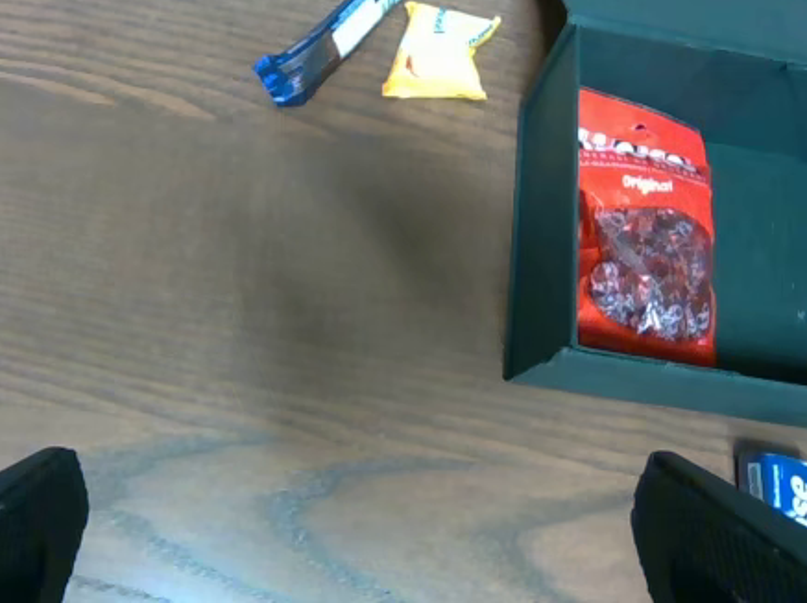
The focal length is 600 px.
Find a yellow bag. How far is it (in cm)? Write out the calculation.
Pixel: (434, 74)
Edge pixels: (433, 97), (448, 11)
Span in the image = sqrt((448 - 433)**2 + (97 - 11)**2) = 87 px
Actual span ~ 5.4 cm
Distance = focal length * actual span / span in the image = 600 * 5.4 / 87 = 37.2 cm
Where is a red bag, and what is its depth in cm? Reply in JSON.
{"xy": [643, 292], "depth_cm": 30.5}
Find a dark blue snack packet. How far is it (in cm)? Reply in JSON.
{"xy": [290, 70], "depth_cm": 35.3}
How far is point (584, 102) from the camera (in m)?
0.346
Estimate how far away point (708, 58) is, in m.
0.324
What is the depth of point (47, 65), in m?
0.371
